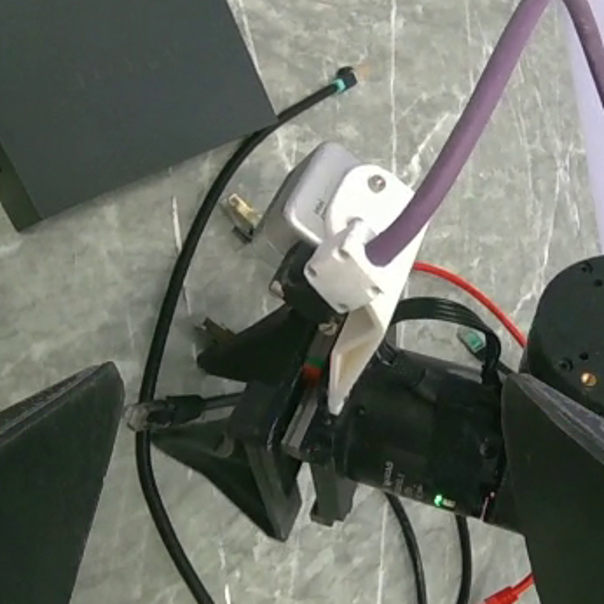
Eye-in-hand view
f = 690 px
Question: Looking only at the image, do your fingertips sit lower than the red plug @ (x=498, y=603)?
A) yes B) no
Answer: B)

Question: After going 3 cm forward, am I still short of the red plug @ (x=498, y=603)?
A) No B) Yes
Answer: B)

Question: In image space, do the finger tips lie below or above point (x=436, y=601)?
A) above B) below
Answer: A)

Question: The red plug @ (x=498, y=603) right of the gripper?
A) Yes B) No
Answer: A)

